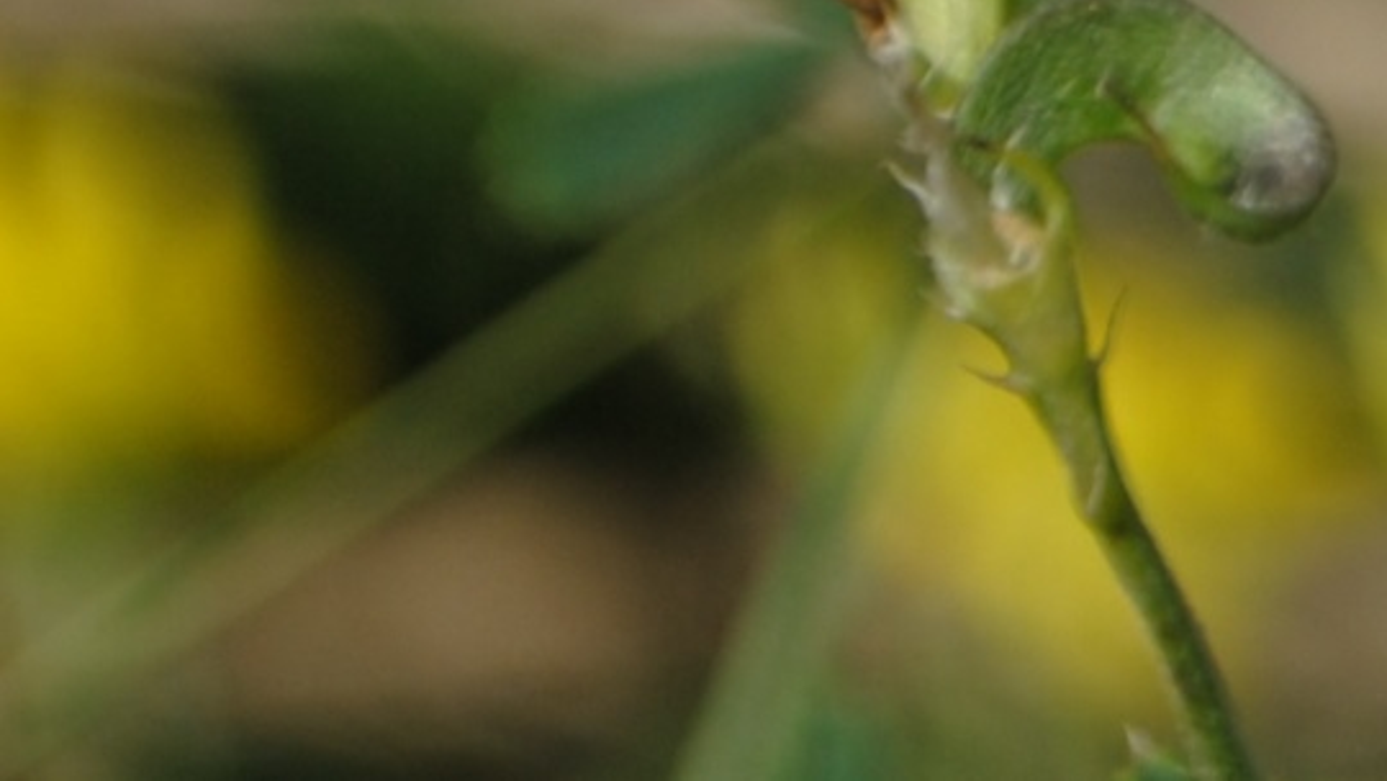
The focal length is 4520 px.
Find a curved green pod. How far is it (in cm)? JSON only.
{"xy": [1149, 106], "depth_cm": 8.6}
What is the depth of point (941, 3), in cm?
9.0
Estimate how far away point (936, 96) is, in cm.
8.9
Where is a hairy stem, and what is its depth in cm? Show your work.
Pixel: (1072, 412)
Opposite edges: (928, 119), (1236, 777)
Size in the image = sqrt((1236 - 928)**2 + (777 - 119)**2) = 727 px
Physical size ~ 1.4 cm
Distance from the camera = focal length * physical size / size in the image = 4520 * 1.4 / 727 = 8.7 cm
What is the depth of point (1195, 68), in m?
0.086
